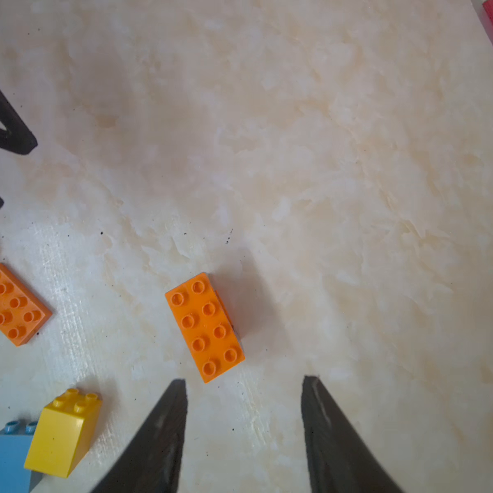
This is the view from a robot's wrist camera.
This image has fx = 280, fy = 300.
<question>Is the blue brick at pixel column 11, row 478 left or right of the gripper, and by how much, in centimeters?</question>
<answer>Left by 17.5 cm</answer>
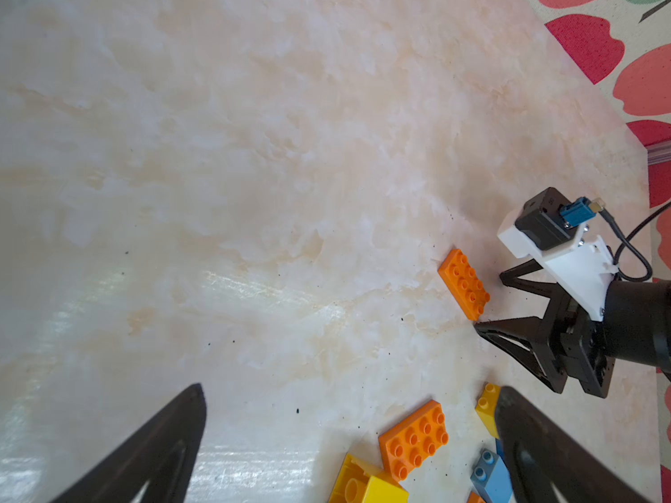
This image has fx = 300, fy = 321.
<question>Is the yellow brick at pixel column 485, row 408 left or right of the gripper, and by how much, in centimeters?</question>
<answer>Right by 13.3 cm</answer>
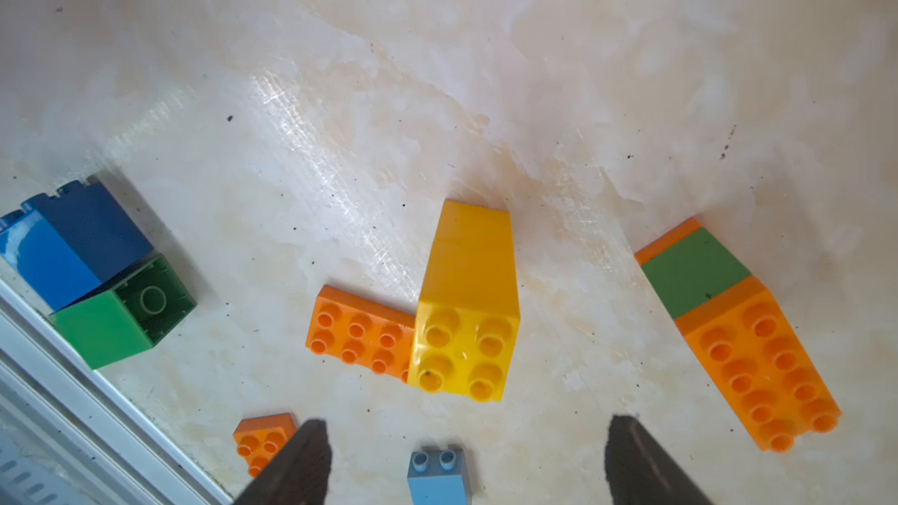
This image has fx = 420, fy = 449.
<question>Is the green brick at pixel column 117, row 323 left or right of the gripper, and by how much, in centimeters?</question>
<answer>Left by 16.0 cm</answer>
